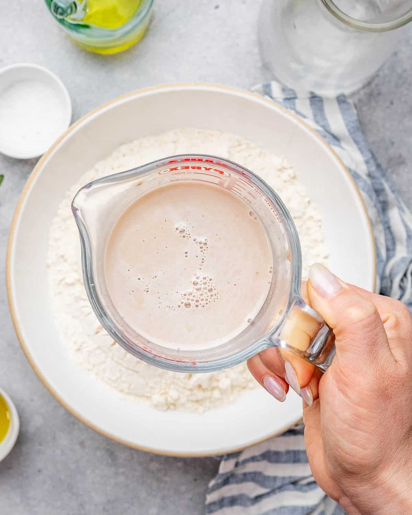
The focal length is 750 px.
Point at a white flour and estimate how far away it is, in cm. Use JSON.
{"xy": [81, 310], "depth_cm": 42.5}
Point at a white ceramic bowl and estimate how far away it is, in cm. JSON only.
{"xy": [96, 148], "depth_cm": 42.9}
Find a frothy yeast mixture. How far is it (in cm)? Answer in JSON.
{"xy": [188, 266], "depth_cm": 38.0}
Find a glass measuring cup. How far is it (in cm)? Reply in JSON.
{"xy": [284, 285], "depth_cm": 36.5}
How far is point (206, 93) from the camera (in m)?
0.42
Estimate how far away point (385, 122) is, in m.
0.47
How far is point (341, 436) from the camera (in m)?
0.34
